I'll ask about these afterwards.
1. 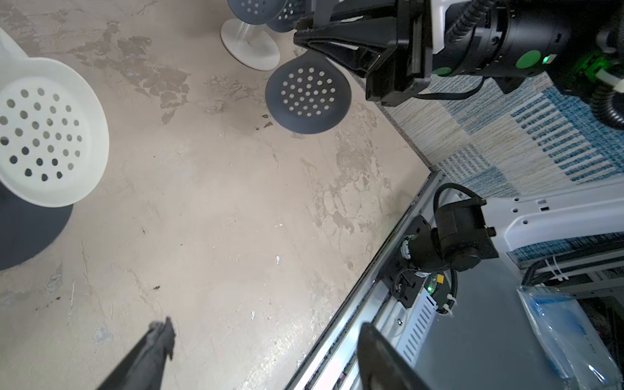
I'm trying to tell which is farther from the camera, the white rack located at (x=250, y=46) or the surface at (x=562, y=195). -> The white rack located at (x=250, y=46)
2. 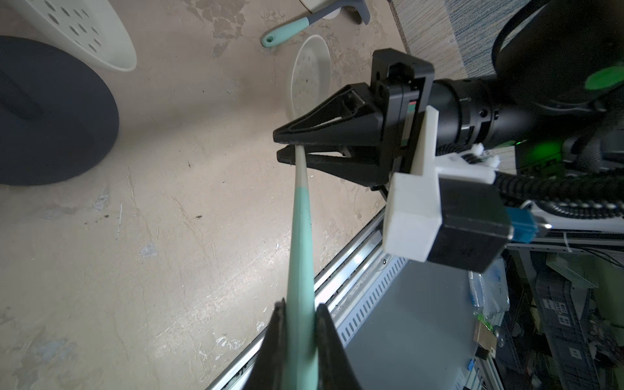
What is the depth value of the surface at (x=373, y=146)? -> 15.9 centimeters
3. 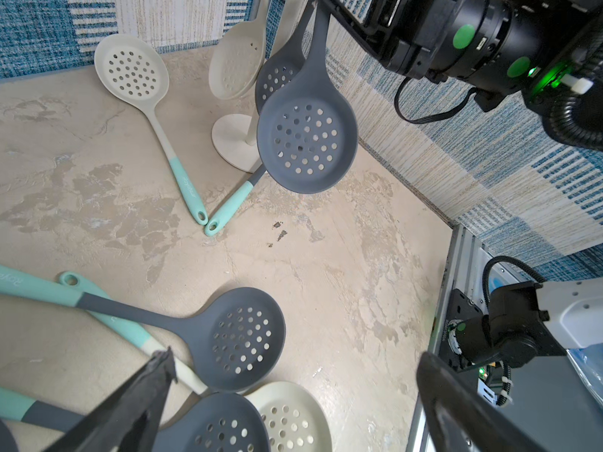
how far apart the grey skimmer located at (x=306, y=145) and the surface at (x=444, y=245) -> 46.4 centimeters
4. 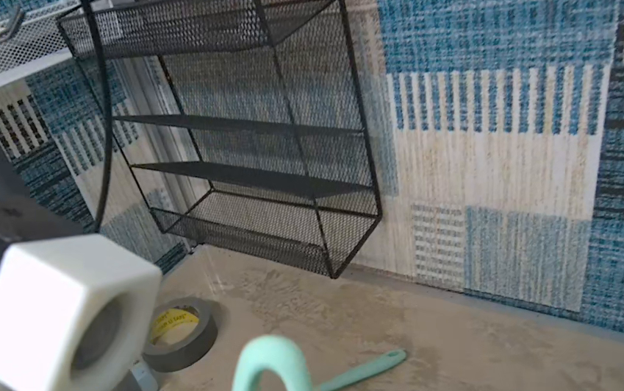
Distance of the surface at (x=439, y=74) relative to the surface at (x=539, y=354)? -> 29.4 centimeters
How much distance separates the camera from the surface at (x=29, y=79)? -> 69.5 centimeters
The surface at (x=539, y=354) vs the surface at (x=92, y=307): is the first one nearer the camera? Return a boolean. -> False
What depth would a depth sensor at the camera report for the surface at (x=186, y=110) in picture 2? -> 29.0 centimeters
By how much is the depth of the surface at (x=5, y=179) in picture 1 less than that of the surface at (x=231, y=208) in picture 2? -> 16.4 centimeters
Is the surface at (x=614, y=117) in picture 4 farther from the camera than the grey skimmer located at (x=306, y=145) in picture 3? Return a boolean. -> True
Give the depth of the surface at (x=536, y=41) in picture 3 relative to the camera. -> 20.4 centimeters
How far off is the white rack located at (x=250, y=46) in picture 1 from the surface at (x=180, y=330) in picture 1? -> 50.1 centimeters
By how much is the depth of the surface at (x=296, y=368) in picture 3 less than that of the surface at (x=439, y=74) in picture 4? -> 22.7 centimeters
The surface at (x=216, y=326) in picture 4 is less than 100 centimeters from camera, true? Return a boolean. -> True
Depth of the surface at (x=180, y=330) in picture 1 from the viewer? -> 30.2 centimeters
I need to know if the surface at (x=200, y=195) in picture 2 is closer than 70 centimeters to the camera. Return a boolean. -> True
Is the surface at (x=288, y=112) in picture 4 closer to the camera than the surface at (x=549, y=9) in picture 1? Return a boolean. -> False
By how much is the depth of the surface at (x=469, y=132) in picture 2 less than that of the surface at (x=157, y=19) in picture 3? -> 32.1 centimeters
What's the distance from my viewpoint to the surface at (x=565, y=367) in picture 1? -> 66.2 centimeters
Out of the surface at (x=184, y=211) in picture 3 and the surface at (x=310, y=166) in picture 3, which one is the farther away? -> The surface at (x=184, y=211) in picture 3
